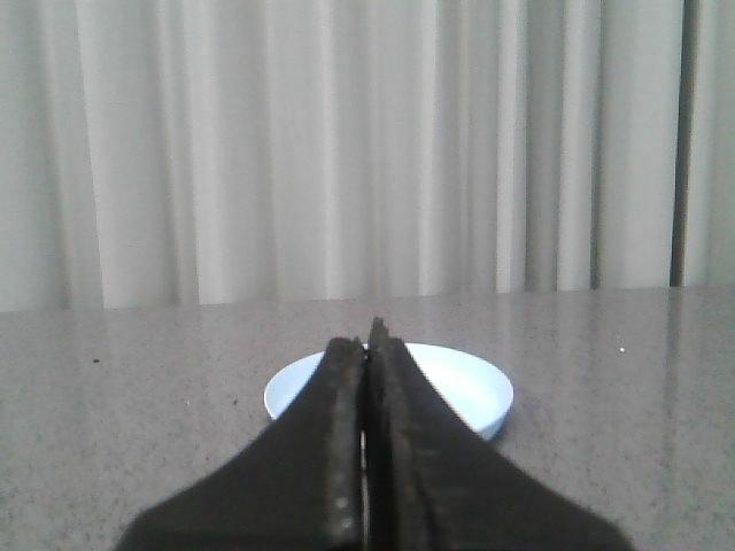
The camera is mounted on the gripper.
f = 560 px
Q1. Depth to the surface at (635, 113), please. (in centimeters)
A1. 76.9 cm

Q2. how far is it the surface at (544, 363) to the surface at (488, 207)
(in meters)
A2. 0.307 m

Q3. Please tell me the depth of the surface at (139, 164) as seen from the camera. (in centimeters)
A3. 75.8 cm

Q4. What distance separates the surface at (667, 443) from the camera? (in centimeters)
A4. 37.2 cm

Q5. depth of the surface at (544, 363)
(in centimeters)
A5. 52.1 cm

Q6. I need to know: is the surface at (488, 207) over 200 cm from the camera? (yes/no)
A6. No

